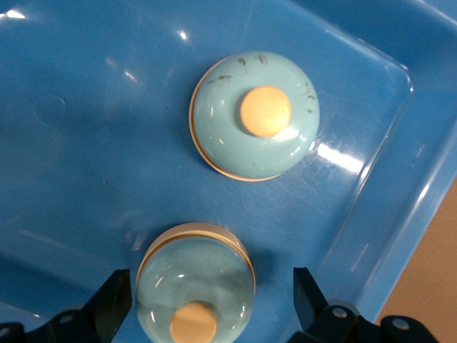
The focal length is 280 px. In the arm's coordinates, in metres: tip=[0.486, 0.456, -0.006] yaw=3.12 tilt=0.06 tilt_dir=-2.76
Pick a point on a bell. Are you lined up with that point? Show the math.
Bell: at (194, 281)
Where the gripper would land: (212, 273)
Gap right in the image ≈ -0.007 m
Gap up in the image ≈ 0.017 m (measured parallel to the ground, though from here the point appears below the landing spot)
Image right, in the arm's axes = (cos(yaw), sin(yaw)) = (cos(3.12), sin(3.12)) = (-1.000, 0.022)
Image up, in the arm's axes = (-sin(yaw), cos(yaw)) = (-0.022, -1.000)
Move = gap right × image right + gap up × image up = -0.007 × (-1.000, 0.022) + 0.017 × (-0.022, -1.000) = (0.007, -0.017) m
New position = tip + move = (0.486, 0.456) + (0.007, -0.017) = (0.493, 0.439) m
Distance to move = √(0.007² + (-0.017)²) = 0.018 m
Lined up (within 0.02 m)? 0.018 < 0.02, so yes
